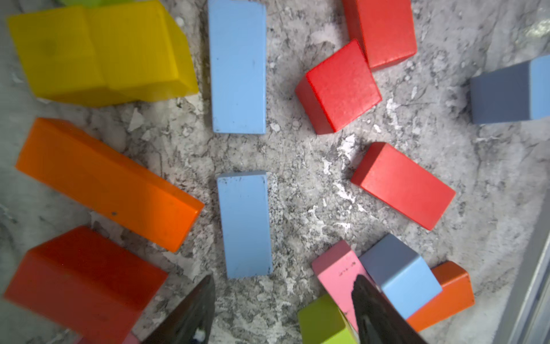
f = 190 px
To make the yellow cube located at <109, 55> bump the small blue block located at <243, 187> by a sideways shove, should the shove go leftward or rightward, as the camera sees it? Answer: Rightward.
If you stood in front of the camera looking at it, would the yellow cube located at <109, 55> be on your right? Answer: Yes.
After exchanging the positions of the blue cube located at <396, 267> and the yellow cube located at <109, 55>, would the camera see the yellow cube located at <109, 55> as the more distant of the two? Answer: Yes.
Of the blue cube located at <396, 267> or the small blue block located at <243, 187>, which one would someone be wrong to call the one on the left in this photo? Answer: The blue cube.
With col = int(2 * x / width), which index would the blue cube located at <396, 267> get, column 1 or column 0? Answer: Column 1.
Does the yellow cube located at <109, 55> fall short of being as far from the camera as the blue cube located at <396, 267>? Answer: Yes.
